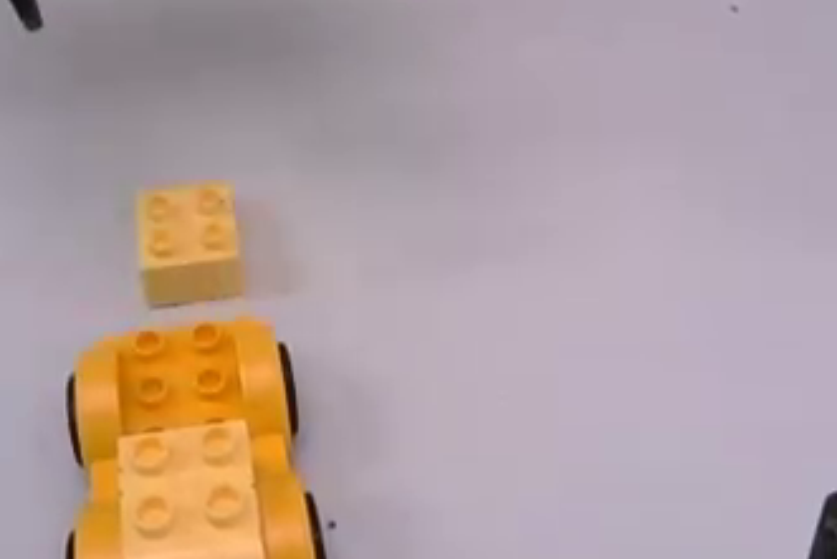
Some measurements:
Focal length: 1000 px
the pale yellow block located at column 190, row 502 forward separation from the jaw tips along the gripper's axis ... 10 cm.
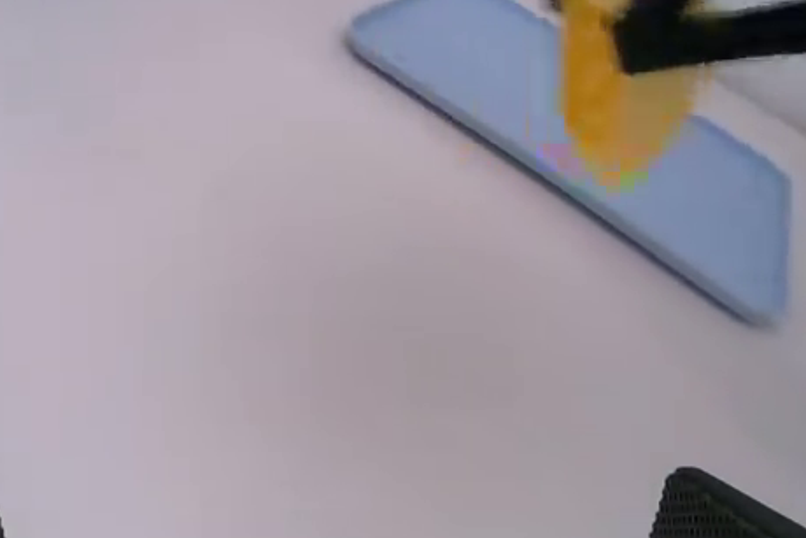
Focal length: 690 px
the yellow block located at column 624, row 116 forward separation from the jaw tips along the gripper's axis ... 9 cm.
